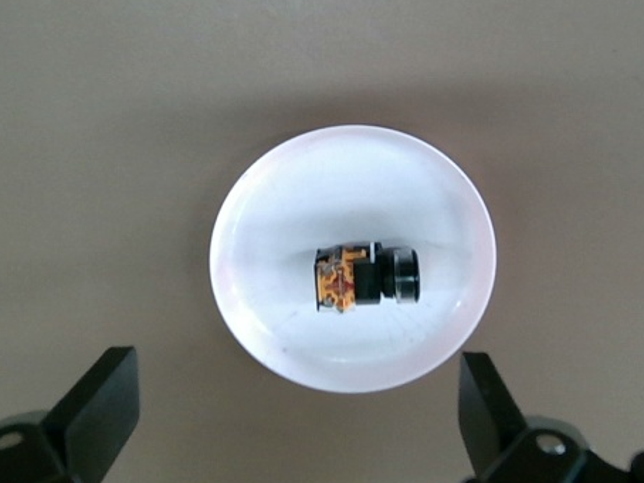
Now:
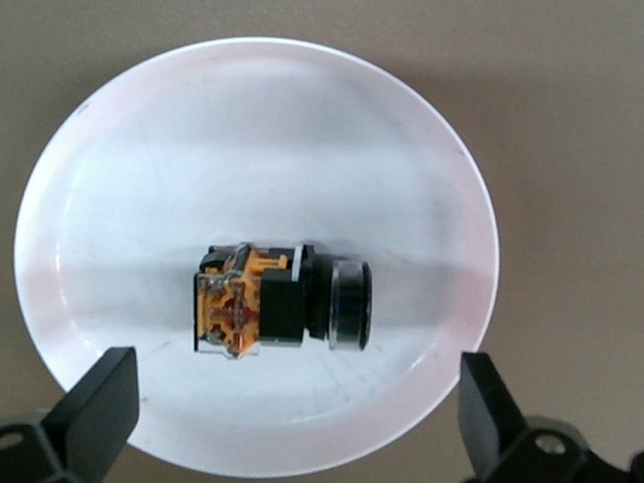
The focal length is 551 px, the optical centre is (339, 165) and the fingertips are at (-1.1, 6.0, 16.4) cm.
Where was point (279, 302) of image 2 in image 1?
[364, 276]
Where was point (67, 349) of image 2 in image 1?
[239, 320]
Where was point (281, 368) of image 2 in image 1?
[368, 322]
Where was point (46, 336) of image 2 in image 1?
[228, 312]
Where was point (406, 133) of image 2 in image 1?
[430, 170]
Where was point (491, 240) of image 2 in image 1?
[488, 231]
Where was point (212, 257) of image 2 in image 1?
[321, 254]
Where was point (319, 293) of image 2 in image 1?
[388, 270]
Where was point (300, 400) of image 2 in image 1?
[381, 342]
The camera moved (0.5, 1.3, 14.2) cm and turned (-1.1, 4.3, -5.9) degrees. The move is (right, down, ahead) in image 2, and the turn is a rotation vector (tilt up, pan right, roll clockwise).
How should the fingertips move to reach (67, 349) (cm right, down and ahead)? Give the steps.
Same point in image 1: (239, 320)
Lens distortion: small
Without the rotation = (239, 320) rotated by (1.1, -4.3, 5.9) degrees = (181, 298)
Disparity in x = 181 - 67 = 114 px
Pixels from centre = 181 - 339 = -158 px
Depth = (focal length * move right - pixels from centre * move ahead) / disparity = (551 * 0.5 - (-158) * 14.2) / 114 = (275.5 - (-2243.6)) / 114 = 2519.1 / 114 = 22.1 cm
Right of the camera ~ -11.0 cm
Down from the camera ~ 7.5 cm
Offset = (right, down, depth) - fingertips = (-11.0, 7.5, 22.1) - (-1.1, 6.0, 16.4) = (-9.9, 1.5, 5.7) cm
Is that point where the fingertips would close? no
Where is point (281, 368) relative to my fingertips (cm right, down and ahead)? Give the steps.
Same point in image 1: (368, 322)
Lens distortion: small
Without the rotation = (368, 322) rotated by (1.1, -4.3, 5.9) degrees = (311, 311)
Disparity in y = 311 - 368 = -57 px
Pixels from centre = 311 - 165 = 146 px
Depth = (focal length * move down - pixels from centre * move ahead) / disparity = (551 * 1.3 - 146 * 14.2) / (-57) = (716.3 - 2073.2) / (-57) = -1356.9 / (-57) = 23.8 cm
Right of the camera = (x - centre x) * depth / focal length = (281 - 339) * 23.8 / 551 = -2.5 cm
Down from the camera = (y - centre y) * depth / focal length = (368 - 165) * 23.8 / 551 = 8.8 cm
Offset = (right, down, depth) - fingertips = (-2.5, 8.8, 23.8) - (-1.1, 6.0, 16.4) = (-1.4, 2.8, 7.4) cm
Is that point where the fingertips would close? no
